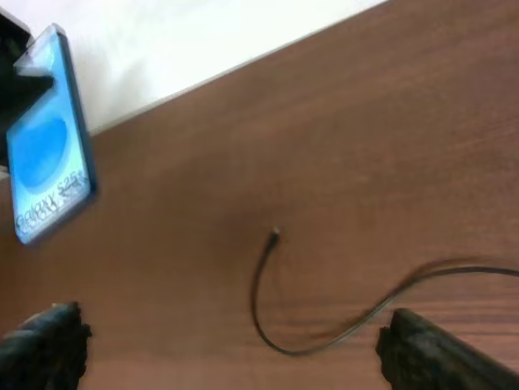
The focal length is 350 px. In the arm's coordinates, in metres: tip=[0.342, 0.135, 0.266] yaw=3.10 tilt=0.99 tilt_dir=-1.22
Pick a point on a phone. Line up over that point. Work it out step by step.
Phone: pixel (50, 155)
Going straight down, the gripper lands at: (394, 354)
Offset right in the picture ≈ -0.162 m
Offset up in the picture ≈ 0.116 m
Picture right, in the arm's axes = (cos(yaw), sin(yaw)) = (cos(3.10), sin(3.10)) = (-0.999, 0.042)
Picture up, in the arm's axes = (-sin(yaw), cos(yaw)) = (-0.042, -0.999)
Move = offset right × picture right + offset up × picture up = -0.162 × (-0.999, 0.042) + 0.116 × (-0.042, -0.999) = (0.157, -0.123) m
Goal = tip + move = (0.342, 0.135) + (0.157, -0.123) = (0.499, 0.012) m
Length of the move = √(0.157² + (-0.123)²) = 0.199 m
Lined up before the move (within 0.02 m)? 0.199 ≥ 0.02, so no
